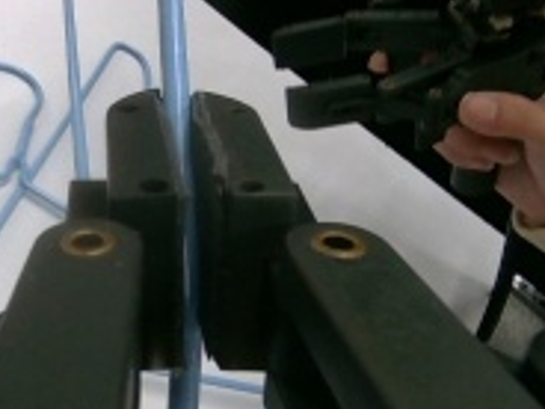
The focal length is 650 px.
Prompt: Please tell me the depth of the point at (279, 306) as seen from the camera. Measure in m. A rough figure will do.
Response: About 0.08 m

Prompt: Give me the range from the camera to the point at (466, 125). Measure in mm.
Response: About 336 mm

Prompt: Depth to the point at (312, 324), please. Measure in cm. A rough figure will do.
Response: About 7 cm

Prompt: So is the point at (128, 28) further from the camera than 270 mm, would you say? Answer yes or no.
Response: Yes

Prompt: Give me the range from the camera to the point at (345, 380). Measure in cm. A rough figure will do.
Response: About 7 cm

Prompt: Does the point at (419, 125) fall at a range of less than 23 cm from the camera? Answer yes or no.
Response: No

